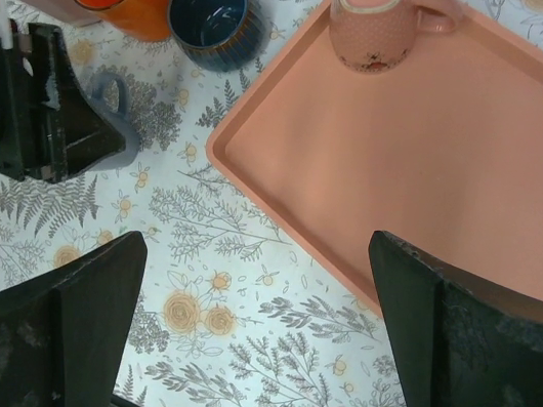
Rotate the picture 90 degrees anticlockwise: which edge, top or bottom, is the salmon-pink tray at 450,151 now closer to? top
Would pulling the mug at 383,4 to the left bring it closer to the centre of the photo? yes
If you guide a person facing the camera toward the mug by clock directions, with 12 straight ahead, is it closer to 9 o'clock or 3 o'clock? 9 o'clock
